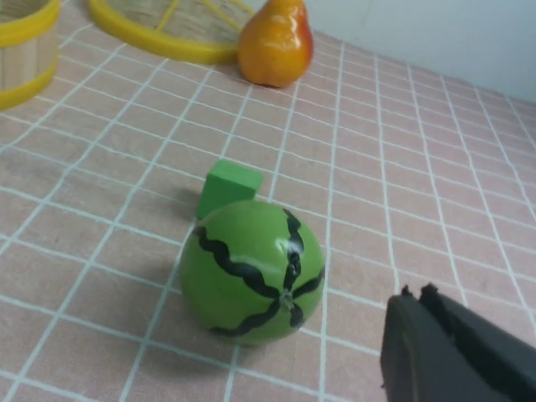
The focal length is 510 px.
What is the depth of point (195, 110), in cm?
48.5
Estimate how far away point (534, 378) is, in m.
0.075
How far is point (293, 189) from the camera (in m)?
0.418
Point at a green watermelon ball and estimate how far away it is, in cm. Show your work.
Pixel: (252, 267)
Edge pixels: (197, 225), (305, 320)
Apparent size = √((305 − 197)² + (320 − 225)²) = 144 px
Actual size ≈ 7.2 cm
Depth = focal length × actual size / apparent size = 510 × 7.2 / 144 = 25.5 cm
